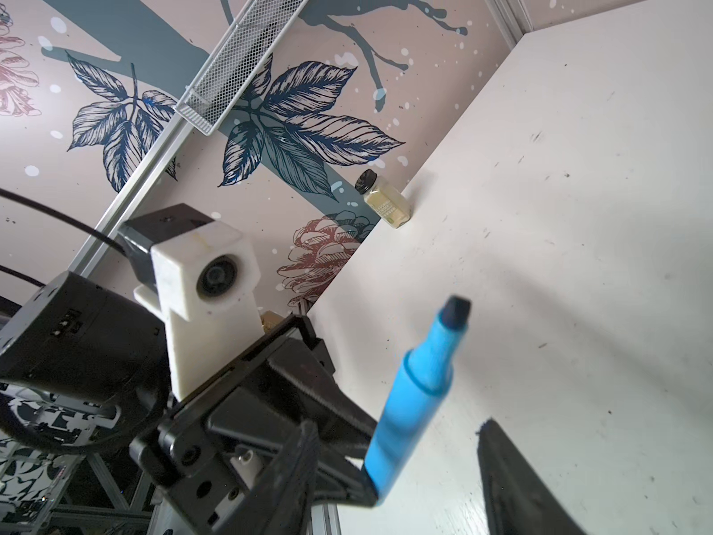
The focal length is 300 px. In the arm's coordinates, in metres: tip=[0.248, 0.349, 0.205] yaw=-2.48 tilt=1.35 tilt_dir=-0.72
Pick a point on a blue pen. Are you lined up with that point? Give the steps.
Blue pen: pixel (424, 376)
Where the gripper would land if lowered straight down: (395, 434)
Gap right in the picture ≈ 0.024 m
Gap up in the picture ≈ 0.003 m
Picture right, in the arm's axes = (cos(yaw), sin(yaw)) = (cos(-2.48), sin(-2.48)) = (-0.789, -0.614)
Picture up, in the arm's axes = (-sin(yaw), cos(yaw)) = (0.614, -0.789)
Move = gap right × picture right + gap up × picture up = 0.024 × (-0.789, -0.614) + 0.003 × (0.614, -0.789) = (-0.017, -0.017) m
Target = tip + move = (0.248, 0.349) + (-0.017, -0.017) = (0.231, 0.332) m
Length of the move = √((-0.017)² + (-0.017)²) = 0.024 m
Lined up (within 0.02 m)? 0.024 ≥ 0.02, so no
